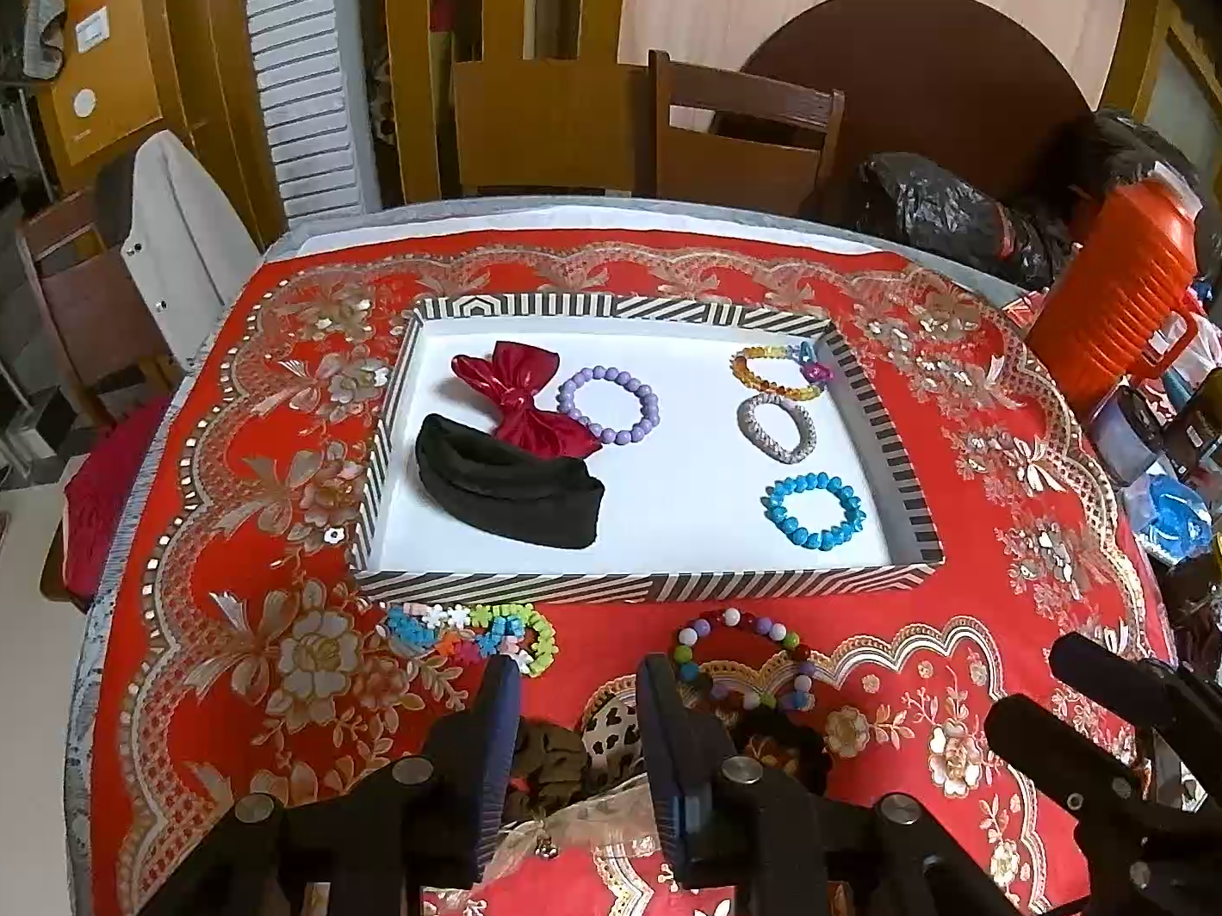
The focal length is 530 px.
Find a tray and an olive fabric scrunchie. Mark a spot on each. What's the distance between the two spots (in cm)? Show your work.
Tray: at (682, 525), depth ≈ 30.4 cm
Olive fabric scrunchie: at (495, 486), depth ≈ 25.9 cm
Difference in the image plane ≈ 10.3 cm
Depth difference = 30.4 − 25.9 = 4.5 cm
Straight-line distance = √(difference in the image plane² + depth difference²) = √(10.3² + 4.5²) = 11.2 cm
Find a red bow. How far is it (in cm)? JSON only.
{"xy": [510, 381], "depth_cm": 33.3}
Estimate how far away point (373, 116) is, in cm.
84.2
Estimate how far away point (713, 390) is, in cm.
36.7
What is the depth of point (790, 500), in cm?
31.9
